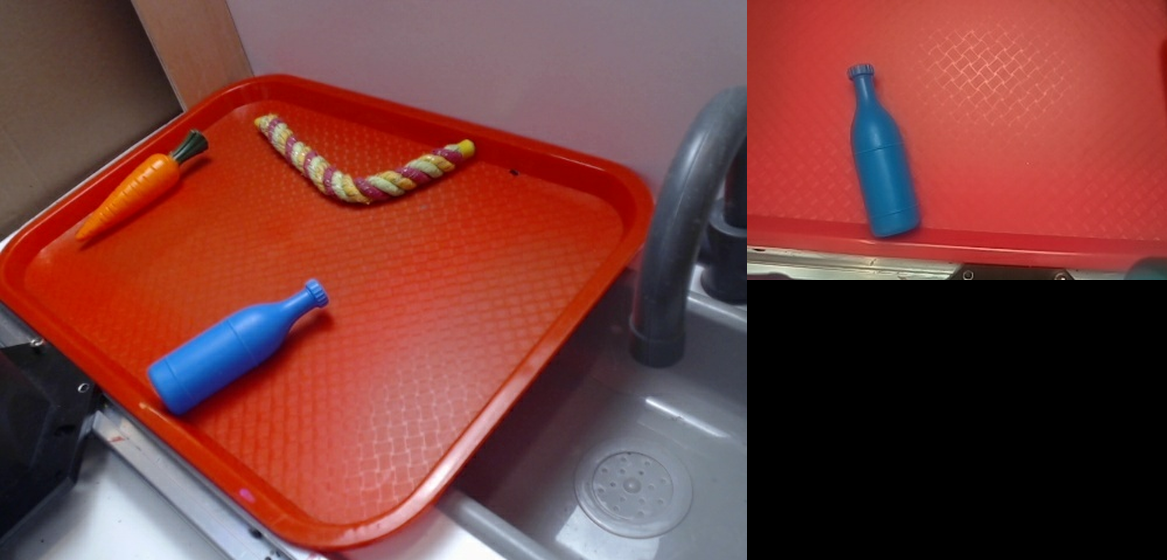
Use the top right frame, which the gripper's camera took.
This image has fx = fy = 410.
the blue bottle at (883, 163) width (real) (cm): 3.3
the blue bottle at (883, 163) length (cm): 12.1
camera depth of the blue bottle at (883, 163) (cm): 27.0
